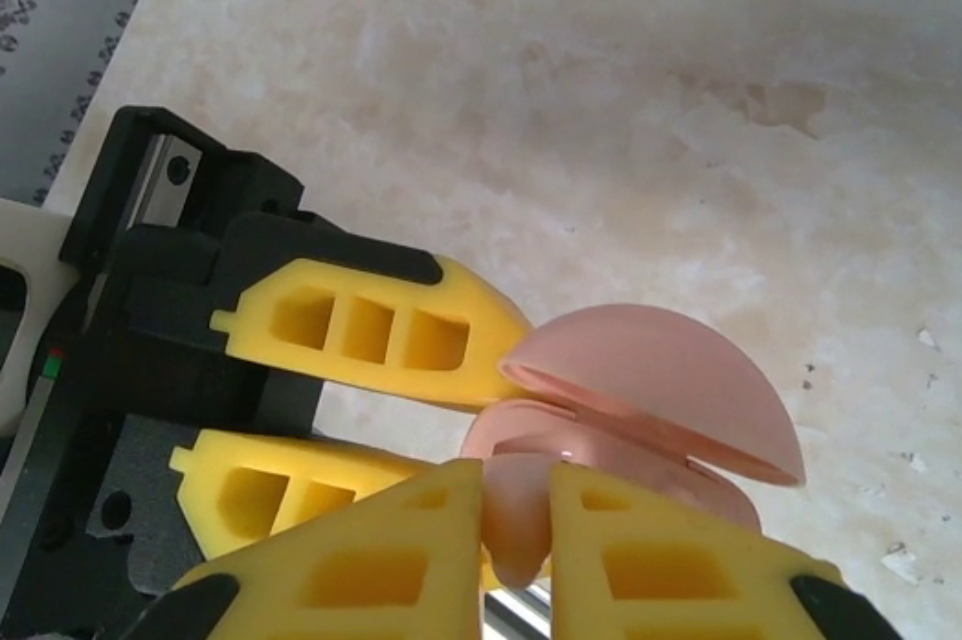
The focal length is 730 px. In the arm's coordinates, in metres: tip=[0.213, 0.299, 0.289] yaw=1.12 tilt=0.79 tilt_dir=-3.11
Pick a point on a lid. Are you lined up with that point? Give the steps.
Lid: at (650, 375)
Spot straight below the gripper: (519, 498)
Error right in the image ~ 0.015 m
Error up in the image ~ 0.016 m
Image right, in the arm's axes = (cos(yaw), sin(yaw)) = (cos(1.12), sin(1.12)) = (0.436, 0.900)
Image up, in the arm's axes = (-sin(yaw), cos(yaw)) = (-0.900, 0.436)
Move = error right * image right + error up * image up = 0.015 * (0.436, 0.900) + 0.016 * (-0.900, 0.436) = (-0.008, 0.020) m
New position = tip + move = (0.213, 0.299) + (-0.008, 0.020) = (0.205, 0.319) m
Length of the move = sqrt((-0.008)**2 + 0.020**2) = 0.022 m
Lined up (within 0.02 m)? 0.022 >= 0.02, so no
